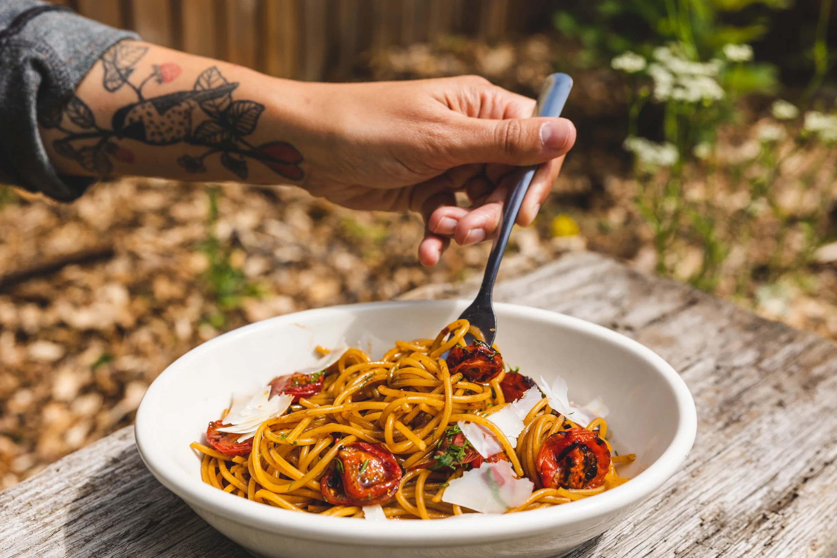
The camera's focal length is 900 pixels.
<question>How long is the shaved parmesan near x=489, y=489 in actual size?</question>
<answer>Approximately 4 centimeters.</answer>
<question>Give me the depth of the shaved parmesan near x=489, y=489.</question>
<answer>Approximately 39 centimeters.</answer>
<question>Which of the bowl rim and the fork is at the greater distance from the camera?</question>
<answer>The fork.</answer>
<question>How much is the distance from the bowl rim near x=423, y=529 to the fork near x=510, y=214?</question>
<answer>Approximately 22 centimeters.</answer>
